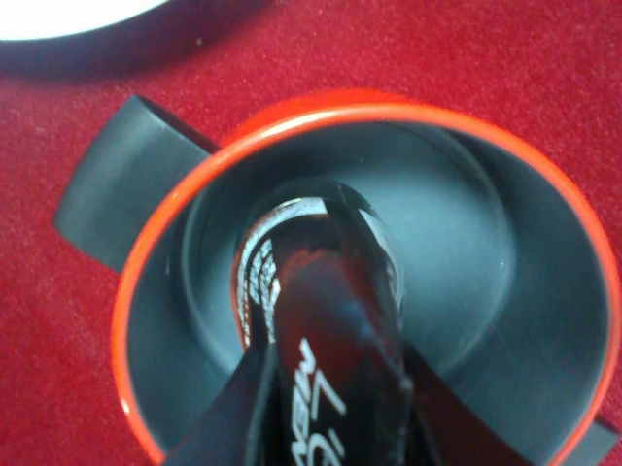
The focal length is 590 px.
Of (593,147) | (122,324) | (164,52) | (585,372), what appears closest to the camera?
(122,324)

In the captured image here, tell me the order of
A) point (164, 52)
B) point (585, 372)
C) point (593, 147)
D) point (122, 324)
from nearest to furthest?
point (122, 324)
point (585, 372)
point (164, 52)
point (593, 147)

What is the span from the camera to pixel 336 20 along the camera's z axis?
0.672ft

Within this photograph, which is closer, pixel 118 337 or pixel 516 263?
pixel 118 337

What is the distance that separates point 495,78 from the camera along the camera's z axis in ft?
0.704

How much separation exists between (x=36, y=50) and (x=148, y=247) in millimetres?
96

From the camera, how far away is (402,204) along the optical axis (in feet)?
0.746

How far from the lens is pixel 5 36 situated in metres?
0.169

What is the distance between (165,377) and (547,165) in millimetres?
134

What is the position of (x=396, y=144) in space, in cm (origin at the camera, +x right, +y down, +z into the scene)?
(3.1, -3.3, 21.9)

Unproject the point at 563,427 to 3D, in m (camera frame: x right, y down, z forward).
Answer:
(0.079, 0.061, 0.188)

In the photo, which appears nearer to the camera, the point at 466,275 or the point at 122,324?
the point at 122,324

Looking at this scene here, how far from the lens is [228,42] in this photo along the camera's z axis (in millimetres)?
205

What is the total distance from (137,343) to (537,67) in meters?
0.166

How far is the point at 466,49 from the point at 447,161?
0.040 m

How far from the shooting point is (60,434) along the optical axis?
25.8cm

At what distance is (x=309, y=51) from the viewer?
20.8cm

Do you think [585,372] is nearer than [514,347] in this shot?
Yes

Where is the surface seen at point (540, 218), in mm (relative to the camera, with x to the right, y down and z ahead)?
(75, -5, 197)

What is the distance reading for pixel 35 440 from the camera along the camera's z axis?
0.258 metres

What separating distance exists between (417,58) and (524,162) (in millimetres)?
72

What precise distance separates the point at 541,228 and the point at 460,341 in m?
0.067

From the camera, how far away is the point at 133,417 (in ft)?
0.563
